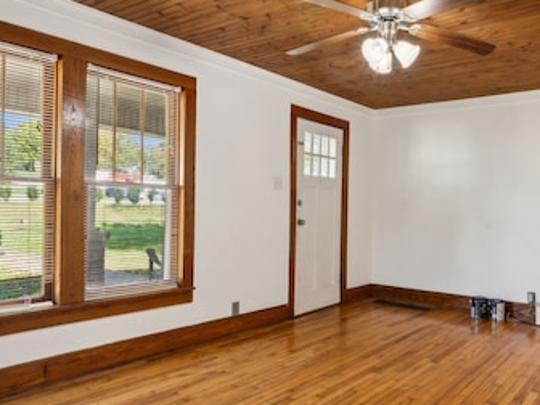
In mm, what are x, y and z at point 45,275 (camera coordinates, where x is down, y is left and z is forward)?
(520, 1543, 3722)

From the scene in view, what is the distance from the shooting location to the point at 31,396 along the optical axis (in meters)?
3.39

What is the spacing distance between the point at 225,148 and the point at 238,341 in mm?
1824

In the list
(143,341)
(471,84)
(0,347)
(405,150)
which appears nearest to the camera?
(0,347)

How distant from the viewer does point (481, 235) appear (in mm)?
5451

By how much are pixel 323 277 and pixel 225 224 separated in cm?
172

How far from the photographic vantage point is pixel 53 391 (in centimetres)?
346

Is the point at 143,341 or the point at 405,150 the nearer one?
the point at 143,341

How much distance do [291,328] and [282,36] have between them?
285 cm

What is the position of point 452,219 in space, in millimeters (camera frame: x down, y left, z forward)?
(215, -2318, 5731)

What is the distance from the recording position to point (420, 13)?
2.57 meters

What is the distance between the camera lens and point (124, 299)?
4024 mm

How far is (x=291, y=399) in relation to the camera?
10.3 feet

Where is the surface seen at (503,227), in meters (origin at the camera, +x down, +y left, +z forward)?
(0.30, -2.77, 5.24)

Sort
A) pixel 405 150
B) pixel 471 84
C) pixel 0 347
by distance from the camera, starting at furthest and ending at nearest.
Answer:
pixel 405 150
pixel 471 84
pixel 0 347

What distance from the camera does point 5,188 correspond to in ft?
11.5

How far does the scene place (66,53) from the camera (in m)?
3.72

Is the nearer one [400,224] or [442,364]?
[442,364]

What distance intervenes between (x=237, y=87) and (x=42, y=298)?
2489 mm

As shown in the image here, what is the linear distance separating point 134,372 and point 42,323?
715mm

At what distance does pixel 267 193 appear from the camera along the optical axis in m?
5.14

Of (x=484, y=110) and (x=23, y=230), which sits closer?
(x=23, y=230)

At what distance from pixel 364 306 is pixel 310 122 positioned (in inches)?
93.8
